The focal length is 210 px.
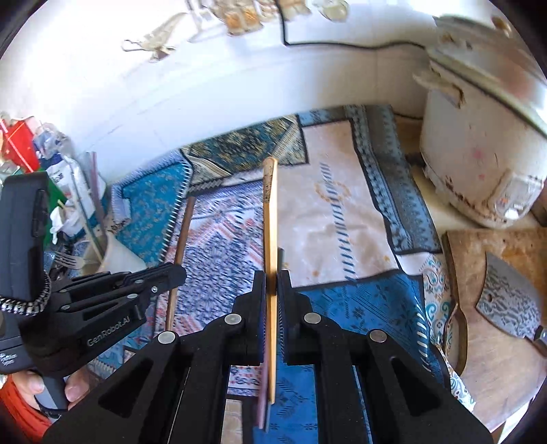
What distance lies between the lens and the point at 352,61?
24.0cm

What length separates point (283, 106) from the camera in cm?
32.4

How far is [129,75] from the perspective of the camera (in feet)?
0.805

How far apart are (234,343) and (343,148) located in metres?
0.355

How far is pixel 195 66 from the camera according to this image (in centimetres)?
25.7

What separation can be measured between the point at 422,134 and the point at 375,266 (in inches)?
9.40

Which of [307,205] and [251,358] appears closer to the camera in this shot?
[251,358]

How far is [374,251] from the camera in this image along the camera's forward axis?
231 mm

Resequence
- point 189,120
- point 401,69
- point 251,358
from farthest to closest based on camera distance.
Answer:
point 189,120
point 401,69
point 251,358

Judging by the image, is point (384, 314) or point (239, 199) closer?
point (384, 314)

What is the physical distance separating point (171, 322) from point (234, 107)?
36.0 centimetres

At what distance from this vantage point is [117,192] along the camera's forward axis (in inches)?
16.73

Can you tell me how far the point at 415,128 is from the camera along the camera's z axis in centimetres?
28.7

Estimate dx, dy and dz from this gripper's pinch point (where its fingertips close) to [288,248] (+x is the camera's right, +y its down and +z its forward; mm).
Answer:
(26, -7, 140)

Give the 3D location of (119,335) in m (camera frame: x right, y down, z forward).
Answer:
(-0.076, 0.056, 0.078)

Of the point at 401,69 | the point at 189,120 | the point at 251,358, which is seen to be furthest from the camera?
the point at 189,120

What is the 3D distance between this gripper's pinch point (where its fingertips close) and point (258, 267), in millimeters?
136

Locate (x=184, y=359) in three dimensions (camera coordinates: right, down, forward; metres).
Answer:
(-0.030, 0.048, 0.061)

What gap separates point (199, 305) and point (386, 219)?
0.270 meters

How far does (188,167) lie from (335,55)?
0.363 metres

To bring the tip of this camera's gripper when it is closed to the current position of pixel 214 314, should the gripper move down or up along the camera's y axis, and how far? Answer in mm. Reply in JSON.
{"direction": "down", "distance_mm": 76}

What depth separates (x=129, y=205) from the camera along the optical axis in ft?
1.393

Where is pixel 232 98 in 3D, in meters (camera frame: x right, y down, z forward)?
(-0.060, -0.219, 0.314)

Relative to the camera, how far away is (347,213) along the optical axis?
10.77 inches

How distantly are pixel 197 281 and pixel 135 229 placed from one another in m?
0.215

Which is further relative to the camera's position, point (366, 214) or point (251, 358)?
point (366, 214)

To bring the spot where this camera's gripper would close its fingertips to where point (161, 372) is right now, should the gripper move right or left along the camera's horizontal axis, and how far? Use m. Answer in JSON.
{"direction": "left", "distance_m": 0.033}
